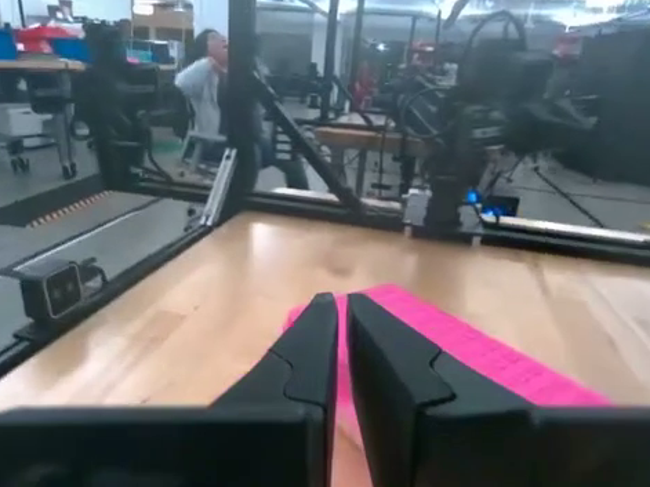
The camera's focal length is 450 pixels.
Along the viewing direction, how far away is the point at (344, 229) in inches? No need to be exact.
29 in
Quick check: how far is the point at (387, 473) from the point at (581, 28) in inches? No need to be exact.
214 in
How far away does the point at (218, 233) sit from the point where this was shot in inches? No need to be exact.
27 in
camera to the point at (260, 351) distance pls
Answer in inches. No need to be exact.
16 in
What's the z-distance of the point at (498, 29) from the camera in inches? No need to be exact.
23 in
